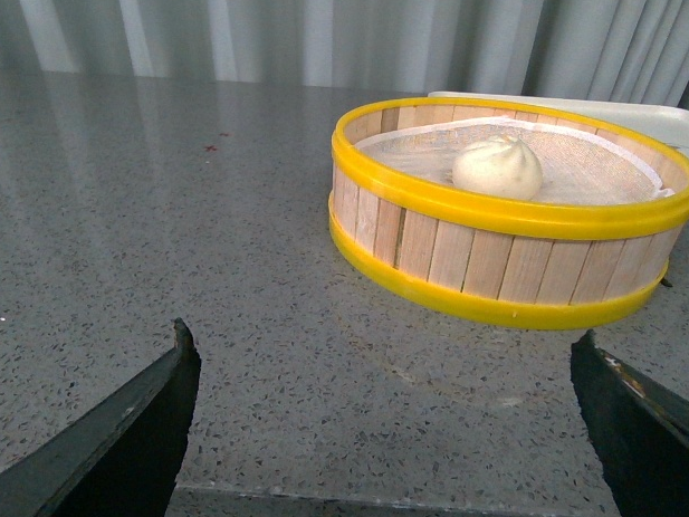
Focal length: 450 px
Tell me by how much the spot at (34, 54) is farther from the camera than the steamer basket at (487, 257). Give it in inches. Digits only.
21.2
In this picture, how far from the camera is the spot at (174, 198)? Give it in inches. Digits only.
13.4
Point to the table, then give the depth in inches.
(153, 211), 12.6 inches
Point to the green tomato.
Not found
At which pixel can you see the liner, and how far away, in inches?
(610, 172), 13.1 inches
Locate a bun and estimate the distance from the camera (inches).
(498, 170), 10.8 inches
